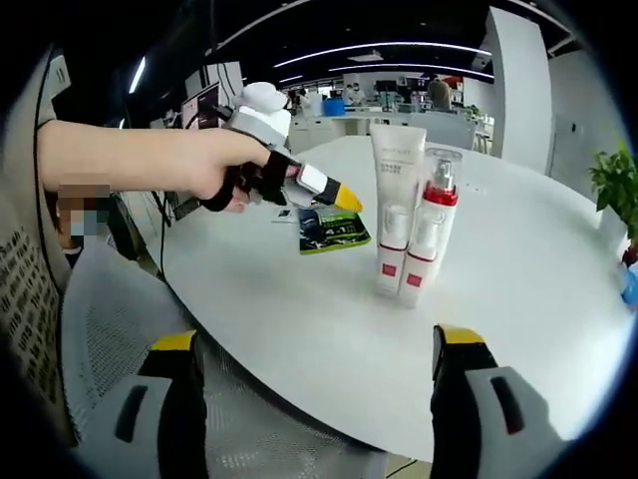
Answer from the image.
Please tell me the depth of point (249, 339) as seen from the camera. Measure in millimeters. I'd estimate 218 mm.
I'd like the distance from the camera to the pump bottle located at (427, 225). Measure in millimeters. Roughly 162 mm.
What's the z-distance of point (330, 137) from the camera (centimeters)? Roughly 255 cm.
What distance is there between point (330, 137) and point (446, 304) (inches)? Just about 108 in.
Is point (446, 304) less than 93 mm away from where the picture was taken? nope
